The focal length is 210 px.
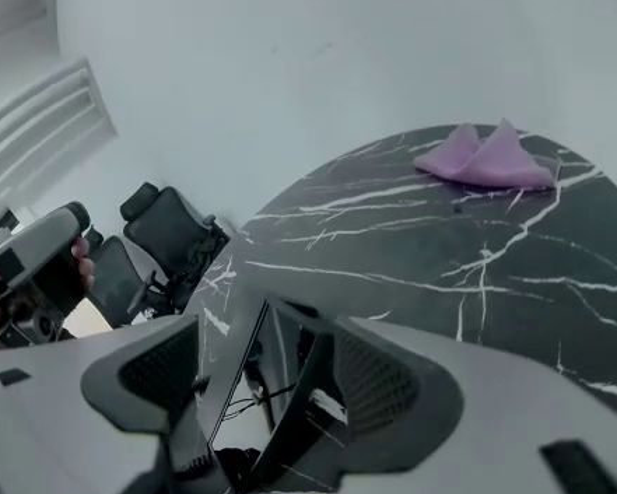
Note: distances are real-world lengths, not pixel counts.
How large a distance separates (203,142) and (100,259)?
1.000 meters

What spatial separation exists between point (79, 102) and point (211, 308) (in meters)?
1.863

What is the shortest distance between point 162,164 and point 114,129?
583 millimetres

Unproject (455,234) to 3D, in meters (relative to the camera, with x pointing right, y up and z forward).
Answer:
(0.183, 0.011, 0.249)

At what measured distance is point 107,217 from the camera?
1.088 metres

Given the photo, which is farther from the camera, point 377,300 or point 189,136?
point 189,136

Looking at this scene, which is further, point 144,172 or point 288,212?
point 144,172

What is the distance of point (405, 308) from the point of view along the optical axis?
22.7 centimetres

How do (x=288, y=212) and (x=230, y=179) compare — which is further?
(x=230, y=179)

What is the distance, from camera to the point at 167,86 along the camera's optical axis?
0.599 m

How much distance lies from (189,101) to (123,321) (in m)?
1.327

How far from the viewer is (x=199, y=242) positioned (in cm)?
132.7

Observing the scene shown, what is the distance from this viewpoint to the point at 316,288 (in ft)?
1.016

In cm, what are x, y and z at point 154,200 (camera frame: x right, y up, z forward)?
(-108.5, 30.7, 122.7)

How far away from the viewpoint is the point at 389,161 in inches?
17.17

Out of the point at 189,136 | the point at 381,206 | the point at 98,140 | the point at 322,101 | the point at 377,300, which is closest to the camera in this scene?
the point at 377,300

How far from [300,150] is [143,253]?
1371 millimetres

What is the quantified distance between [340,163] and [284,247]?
304mm

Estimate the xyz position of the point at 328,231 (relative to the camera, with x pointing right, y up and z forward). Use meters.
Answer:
(0.036, 0.027, 0.387)

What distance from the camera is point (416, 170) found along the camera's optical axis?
0.369m

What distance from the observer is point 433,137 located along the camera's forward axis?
403 millimetres

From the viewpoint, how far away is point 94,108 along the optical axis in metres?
0.866

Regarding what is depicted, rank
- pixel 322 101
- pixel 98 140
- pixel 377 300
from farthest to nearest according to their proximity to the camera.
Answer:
pixel 98 140
pixel 322 101
pixel 377 300
